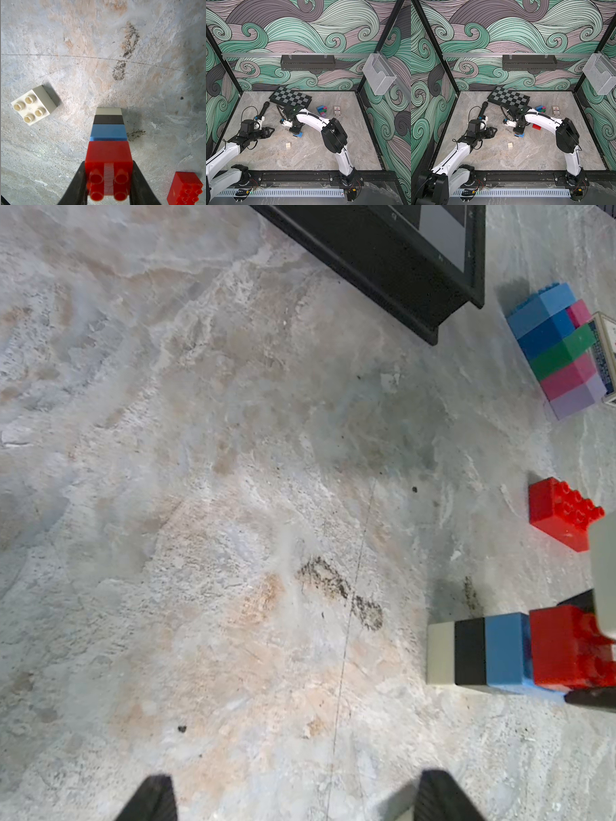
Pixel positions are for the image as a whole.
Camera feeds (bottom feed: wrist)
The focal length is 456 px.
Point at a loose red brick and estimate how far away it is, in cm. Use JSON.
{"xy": [561, 510], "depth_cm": 33.1}
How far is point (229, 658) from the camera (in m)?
0.195
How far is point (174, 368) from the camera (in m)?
0.216
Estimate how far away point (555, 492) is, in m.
0.337
